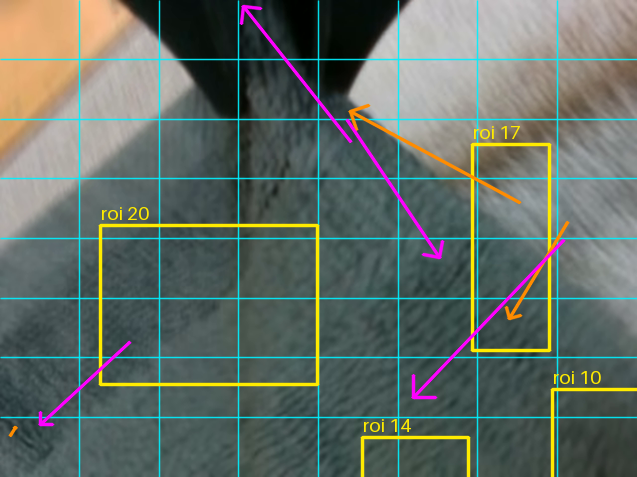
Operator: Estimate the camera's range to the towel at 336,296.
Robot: 4.4 inches
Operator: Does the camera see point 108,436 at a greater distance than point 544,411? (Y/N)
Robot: Y
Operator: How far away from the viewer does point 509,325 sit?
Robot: 3.9 inches
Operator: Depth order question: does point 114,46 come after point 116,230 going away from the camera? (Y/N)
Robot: Y
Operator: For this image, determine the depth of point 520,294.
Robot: 3.9 inches
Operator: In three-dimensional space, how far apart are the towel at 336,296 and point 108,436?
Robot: 2.6 inches
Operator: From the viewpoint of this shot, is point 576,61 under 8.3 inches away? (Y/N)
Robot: Y
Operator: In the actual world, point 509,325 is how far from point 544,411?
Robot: 0.5 inches
